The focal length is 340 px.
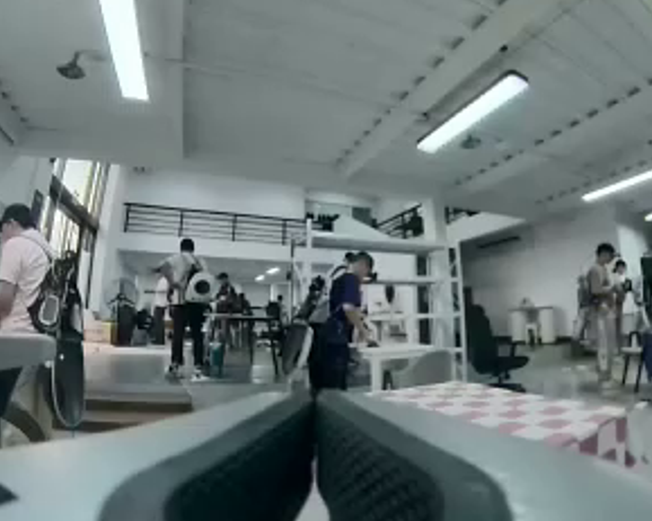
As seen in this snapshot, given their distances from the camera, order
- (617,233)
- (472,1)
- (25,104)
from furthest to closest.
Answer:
1. (617,233)
2. (25,104)
3. (472,1)

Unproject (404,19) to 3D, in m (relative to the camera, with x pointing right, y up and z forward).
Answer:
(0.543, 1.621, 1.924)

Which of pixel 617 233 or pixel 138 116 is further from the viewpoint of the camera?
pixel 617 233

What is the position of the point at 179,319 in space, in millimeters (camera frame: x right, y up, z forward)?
(-1803, -747, 4001)

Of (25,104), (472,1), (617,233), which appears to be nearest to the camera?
(472,1)

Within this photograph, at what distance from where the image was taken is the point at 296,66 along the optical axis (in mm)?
2432

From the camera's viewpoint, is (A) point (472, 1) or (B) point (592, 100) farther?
(B) point (592, 100)

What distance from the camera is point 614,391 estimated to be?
10.074 feet

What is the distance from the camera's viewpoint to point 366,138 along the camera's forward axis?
3.503 meters

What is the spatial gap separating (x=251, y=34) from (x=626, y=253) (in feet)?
21.188

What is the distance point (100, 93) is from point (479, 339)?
4.960m

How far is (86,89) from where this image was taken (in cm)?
249.0

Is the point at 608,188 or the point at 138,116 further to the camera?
the point at 608,188

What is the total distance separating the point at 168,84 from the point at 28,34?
1.215 meters

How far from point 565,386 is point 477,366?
1286 mm

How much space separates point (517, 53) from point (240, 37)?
213.7cm

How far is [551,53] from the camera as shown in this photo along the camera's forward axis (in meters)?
2.095

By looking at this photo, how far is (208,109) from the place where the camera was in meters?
2.978

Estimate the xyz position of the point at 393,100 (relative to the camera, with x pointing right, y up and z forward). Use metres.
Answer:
(0.633, 1.474, 2.887)

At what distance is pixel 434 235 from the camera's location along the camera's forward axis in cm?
477.1

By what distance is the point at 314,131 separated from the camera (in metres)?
3.455

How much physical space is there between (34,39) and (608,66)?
4.726 m

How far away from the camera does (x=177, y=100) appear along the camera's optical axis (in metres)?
2.518
